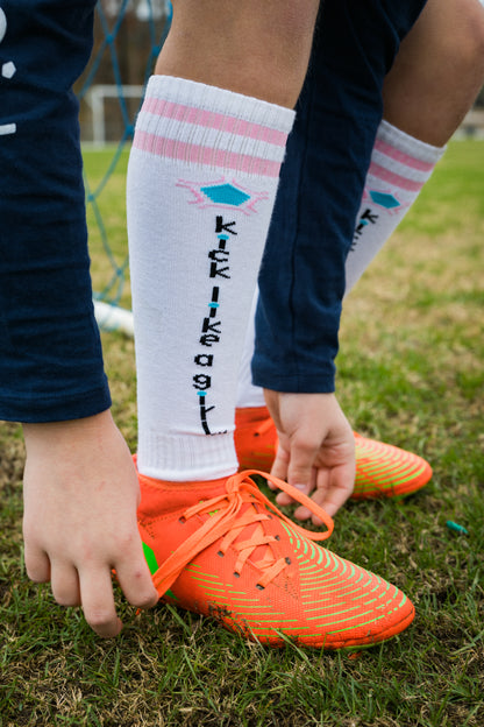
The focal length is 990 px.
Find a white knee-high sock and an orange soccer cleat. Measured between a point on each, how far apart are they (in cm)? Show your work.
White knee-high sock: pixel (194, 265), depth ≈ 65.1 cm
Orange soccer cleat: pixel (260, 566), depth ≈ 71.5 cm
Offset in the image plane ≈ 21.6 cm
Depth offset = 71.5 − 65.1 = 6.4 cm
Straight-line distance = √(offset in the image plane² + depth offset²) = √(21.6² + 6.4²) = 22.5 cm
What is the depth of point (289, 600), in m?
0.698
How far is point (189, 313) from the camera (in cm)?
66.2
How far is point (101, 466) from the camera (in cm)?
59.0
